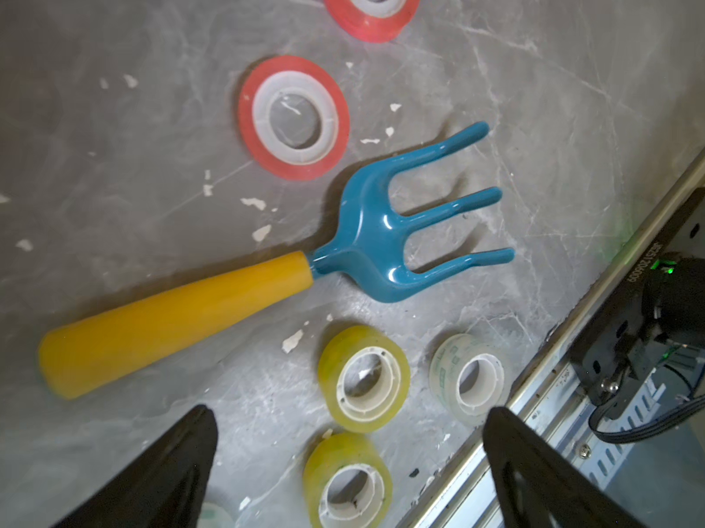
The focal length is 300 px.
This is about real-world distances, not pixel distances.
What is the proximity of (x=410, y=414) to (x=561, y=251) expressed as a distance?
0.154 m

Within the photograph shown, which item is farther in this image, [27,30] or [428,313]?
[428,313]

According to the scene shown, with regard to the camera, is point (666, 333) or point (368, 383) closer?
point (368, 383)

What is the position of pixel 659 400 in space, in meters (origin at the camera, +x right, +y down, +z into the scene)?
(0.275, 0.114, 0.274)

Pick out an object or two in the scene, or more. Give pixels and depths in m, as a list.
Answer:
- whole rake [377, 229]: 0.156 m

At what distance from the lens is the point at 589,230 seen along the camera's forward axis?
22.7cm

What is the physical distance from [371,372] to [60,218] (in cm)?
16.0

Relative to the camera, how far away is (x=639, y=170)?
0.241 metres

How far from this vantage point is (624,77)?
0.741 feet

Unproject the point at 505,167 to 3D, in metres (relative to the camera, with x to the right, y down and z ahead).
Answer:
(0.099, -0.059, 0.193)

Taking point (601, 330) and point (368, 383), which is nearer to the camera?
point (368, 383)

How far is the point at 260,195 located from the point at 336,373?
0.297 feet

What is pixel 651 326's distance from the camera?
232 millimetres

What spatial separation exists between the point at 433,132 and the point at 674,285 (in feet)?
0.702

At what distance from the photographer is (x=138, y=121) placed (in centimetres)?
12.2

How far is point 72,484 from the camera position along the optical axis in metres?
0.127

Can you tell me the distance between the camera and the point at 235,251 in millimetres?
141

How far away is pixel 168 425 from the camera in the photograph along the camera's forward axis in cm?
13.8
